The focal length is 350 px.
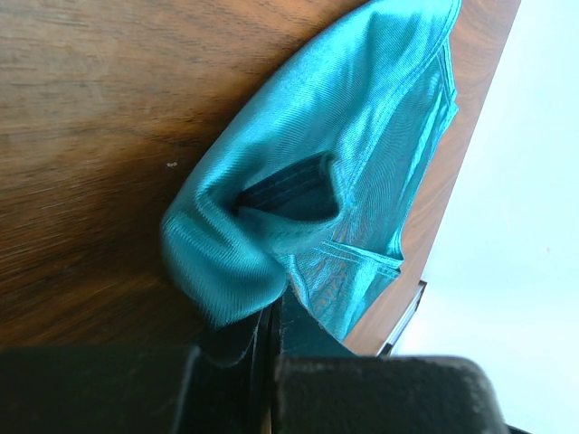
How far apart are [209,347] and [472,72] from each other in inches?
16.19

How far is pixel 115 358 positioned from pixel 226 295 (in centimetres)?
6.7

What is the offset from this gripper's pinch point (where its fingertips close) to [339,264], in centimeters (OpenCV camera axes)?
(3.6, 0.3, 7.1)

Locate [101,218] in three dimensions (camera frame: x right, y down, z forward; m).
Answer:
(-0.045, 0.000, 0.082)

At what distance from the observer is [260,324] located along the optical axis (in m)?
0.089

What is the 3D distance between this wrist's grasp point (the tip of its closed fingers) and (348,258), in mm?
90

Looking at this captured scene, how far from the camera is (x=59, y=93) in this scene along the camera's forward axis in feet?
0.214

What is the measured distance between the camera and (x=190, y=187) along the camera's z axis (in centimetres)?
9.6

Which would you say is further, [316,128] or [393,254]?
[393,254]

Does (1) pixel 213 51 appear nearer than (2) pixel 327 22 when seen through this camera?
Yes

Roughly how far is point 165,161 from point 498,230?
659 mm

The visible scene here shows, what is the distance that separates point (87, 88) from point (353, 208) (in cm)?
15.9

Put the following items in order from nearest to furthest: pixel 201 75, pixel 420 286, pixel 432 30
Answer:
pixel 201 75 < pixel 432 30 < pixel 420 286

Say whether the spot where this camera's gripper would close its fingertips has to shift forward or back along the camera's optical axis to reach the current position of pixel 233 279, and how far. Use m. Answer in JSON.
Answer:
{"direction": "back", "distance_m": 0.046}

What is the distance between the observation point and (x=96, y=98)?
0.234ft

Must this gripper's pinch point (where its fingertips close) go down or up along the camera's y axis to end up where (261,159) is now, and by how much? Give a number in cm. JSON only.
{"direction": "up", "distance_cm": 4.4}

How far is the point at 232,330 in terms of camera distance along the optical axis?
84 mm

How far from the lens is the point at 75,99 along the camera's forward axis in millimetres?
68

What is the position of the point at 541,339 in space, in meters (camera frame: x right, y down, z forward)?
(0.452, 0.220, 0.640)

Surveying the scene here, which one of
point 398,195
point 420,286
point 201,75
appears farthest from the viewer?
point 420,286

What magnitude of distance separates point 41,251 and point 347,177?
0.140 metres

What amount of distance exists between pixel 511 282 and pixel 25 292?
0.729 meters

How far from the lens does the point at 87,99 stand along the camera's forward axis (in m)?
0.070

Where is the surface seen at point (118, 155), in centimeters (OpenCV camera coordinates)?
(-4.0, -1.5, 8.0)

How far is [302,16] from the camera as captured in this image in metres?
0.114

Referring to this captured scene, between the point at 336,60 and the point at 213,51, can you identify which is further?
the point at 336,60

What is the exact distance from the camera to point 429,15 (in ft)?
0.612
